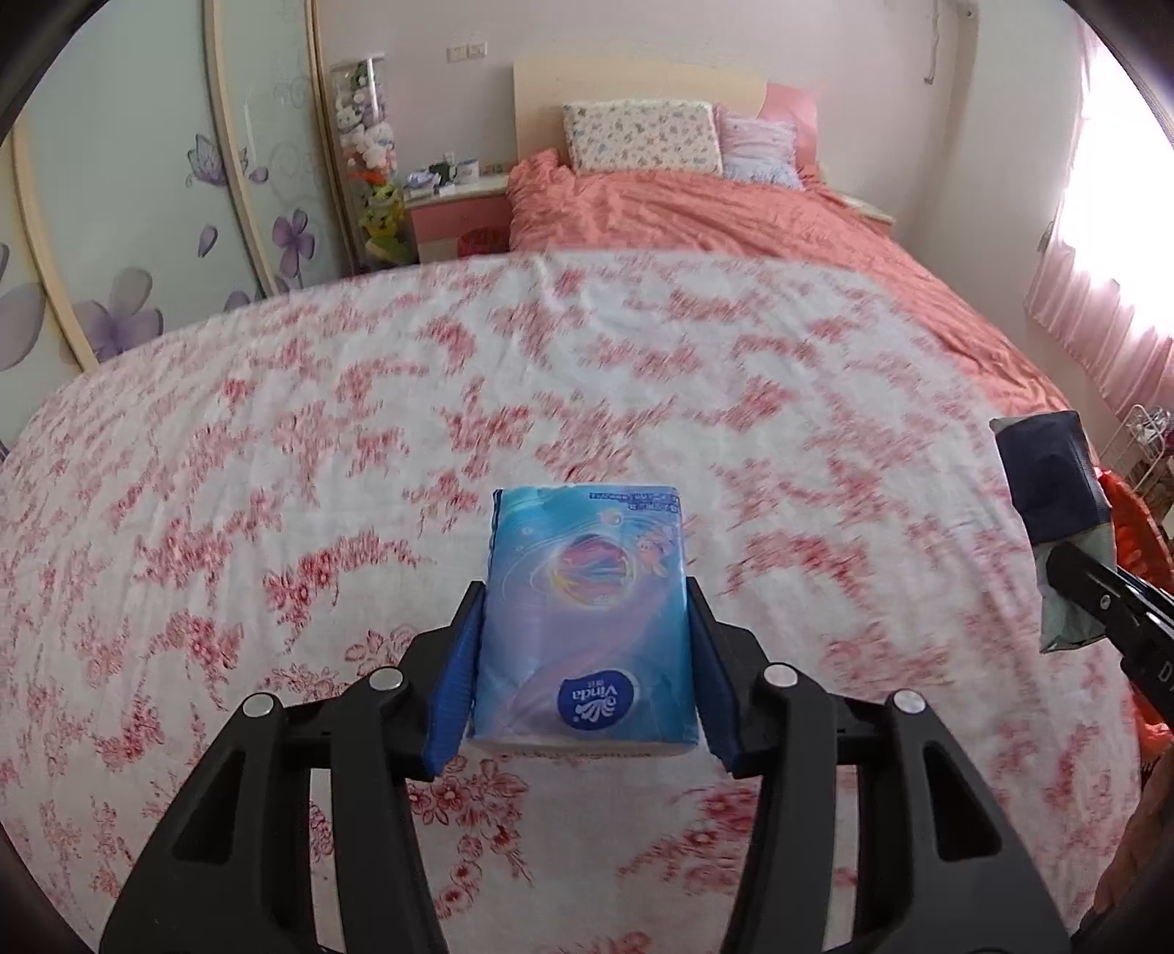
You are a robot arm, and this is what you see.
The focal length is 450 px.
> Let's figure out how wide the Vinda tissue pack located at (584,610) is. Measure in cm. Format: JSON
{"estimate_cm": 4.9}
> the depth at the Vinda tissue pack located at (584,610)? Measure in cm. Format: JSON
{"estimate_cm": 10.3}
